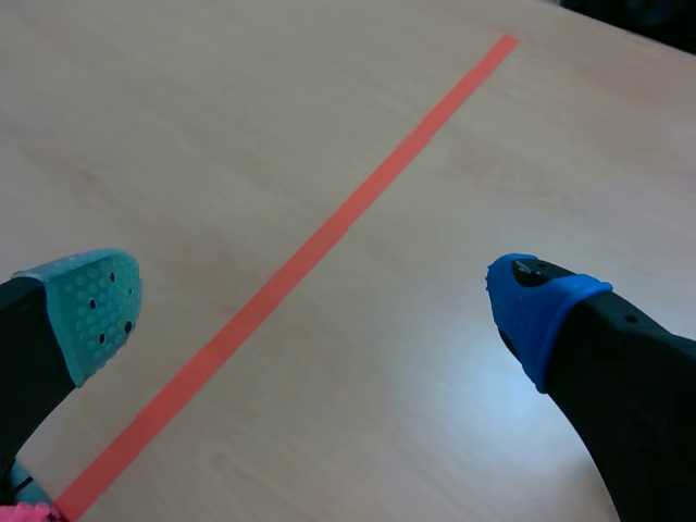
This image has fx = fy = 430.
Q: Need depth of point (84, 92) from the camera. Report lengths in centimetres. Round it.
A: 45
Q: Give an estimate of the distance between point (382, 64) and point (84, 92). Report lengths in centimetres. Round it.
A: 32
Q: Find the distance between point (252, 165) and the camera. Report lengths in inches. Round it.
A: 16
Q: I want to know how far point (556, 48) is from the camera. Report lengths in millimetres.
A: 490
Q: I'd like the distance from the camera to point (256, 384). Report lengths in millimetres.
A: 298
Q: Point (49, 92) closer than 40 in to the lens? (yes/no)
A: yes
